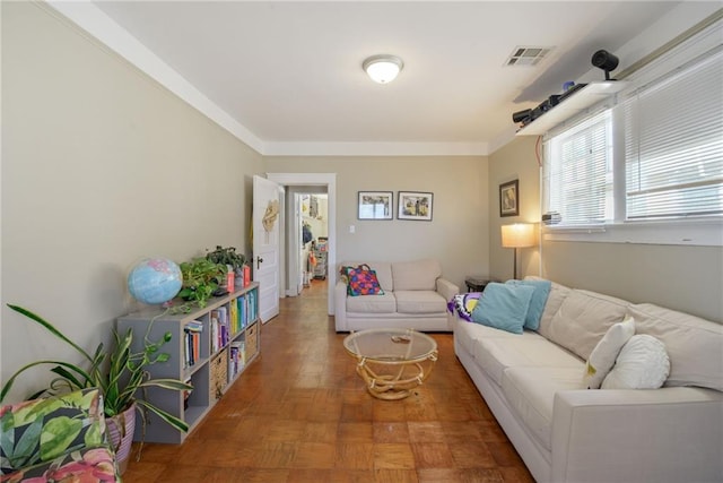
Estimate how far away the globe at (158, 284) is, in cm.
174.3
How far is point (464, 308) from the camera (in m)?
2.70
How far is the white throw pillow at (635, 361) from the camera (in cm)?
130.8
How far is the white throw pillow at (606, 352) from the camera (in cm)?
142.0
